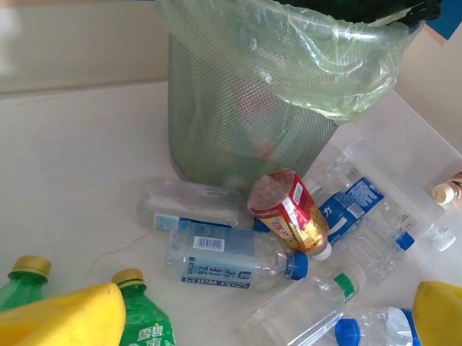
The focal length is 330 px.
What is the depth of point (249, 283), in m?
0.371
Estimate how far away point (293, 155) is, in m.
0.386
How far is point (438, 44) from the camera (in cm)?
76.1
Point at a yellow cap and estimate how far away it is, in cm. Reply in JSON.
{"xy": [128, 277], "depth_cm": 32.5}
